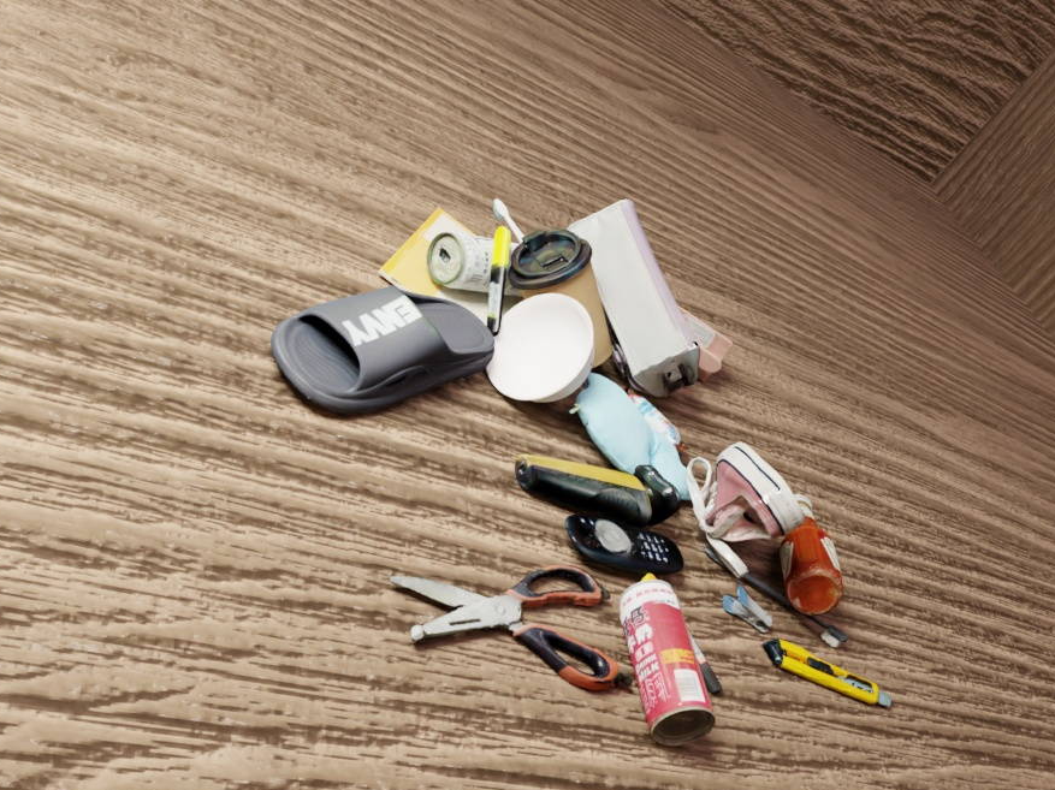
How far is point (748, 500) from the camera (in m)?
1.082
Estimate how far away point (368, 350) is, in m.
0.953
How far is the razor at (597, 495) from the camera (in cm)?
104.4
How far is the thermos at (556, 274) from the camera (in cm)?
117.7
